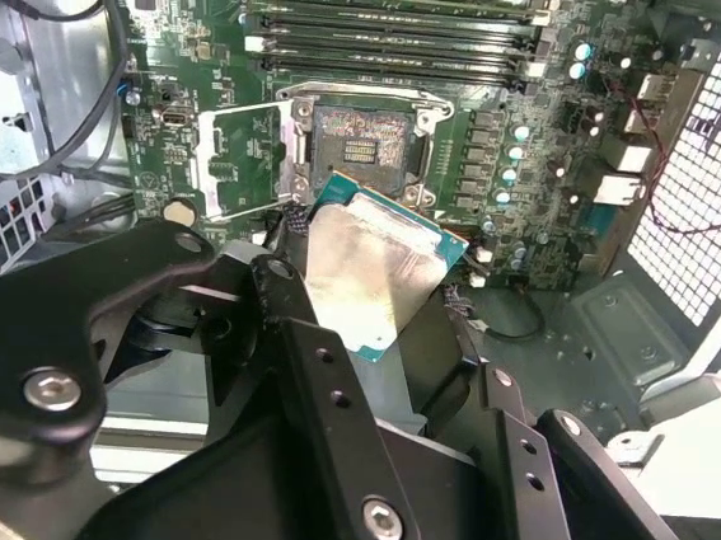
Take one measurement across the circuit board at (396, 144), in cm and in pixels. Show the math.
True span ≈ 28.3 cm
Edges: (129, 144), (598, 144)
Span in the image = 598 - 129 = 469 px
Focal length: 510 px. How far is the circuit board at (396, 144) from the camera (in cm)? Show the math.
Depth = focal length × true span / span in the image = 510 × 28.3 / 469 = 30.8 cm
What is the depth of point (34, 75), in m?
0.30
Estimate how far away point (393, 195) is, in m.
0.32
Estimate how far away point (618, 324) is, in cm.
27.5
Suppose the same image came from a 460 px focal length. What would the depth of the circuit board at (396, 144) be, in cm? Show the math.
Depth = focal length × true span / span in the image = 460 × 28.3 / 469 = 27.8 cm
